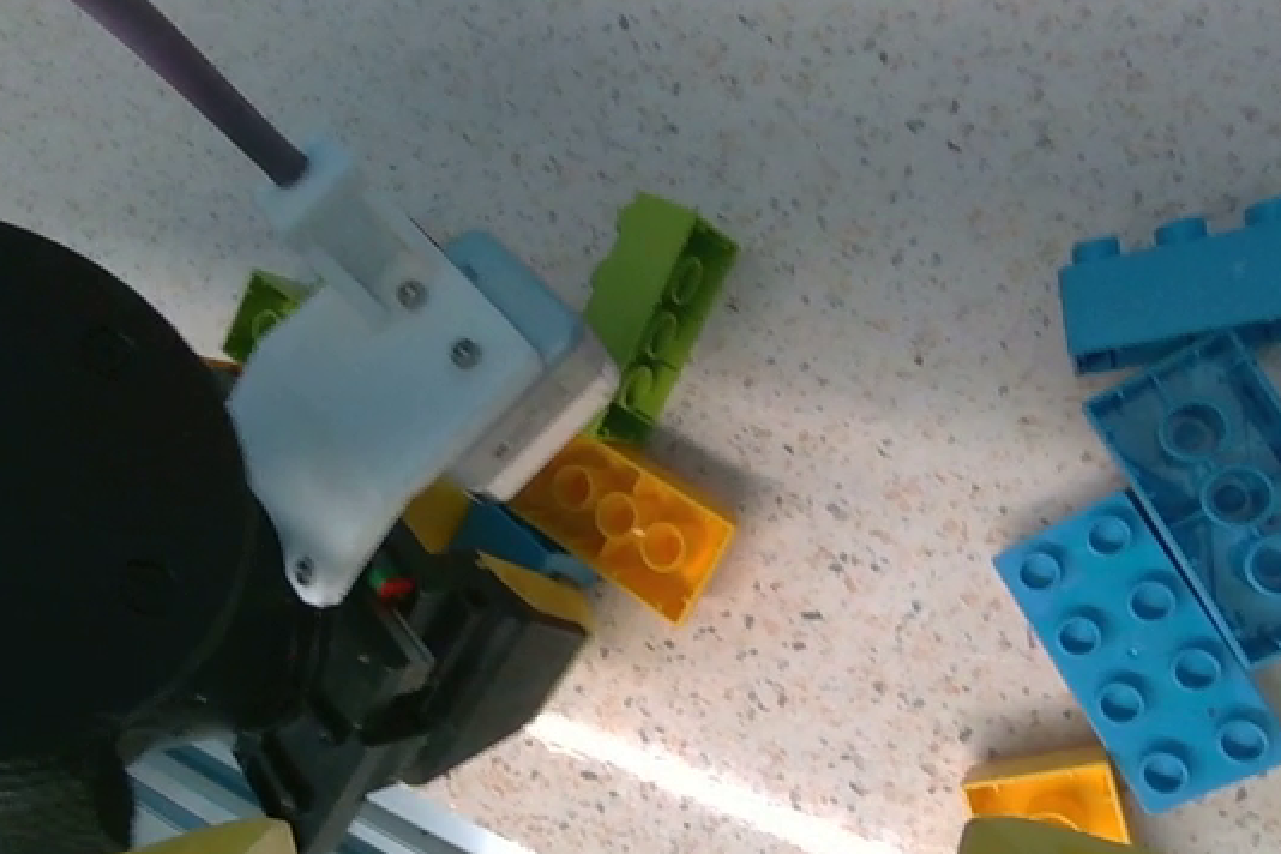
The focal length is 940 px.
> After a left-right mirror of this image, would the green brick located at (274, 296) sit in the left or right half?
right
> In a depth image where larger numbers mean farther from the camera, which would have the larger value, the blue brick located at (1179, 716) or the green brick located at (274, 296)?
the green brick
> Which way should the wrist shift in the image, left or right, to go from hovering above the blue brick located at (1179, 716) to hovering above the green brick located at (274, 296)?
left
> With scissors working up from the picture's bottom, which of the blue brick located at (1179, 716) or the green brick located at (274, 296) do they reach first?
the blue brick
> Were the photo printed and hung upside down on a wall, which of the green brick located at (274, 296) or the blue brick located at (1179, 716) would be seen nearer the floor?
the green brick
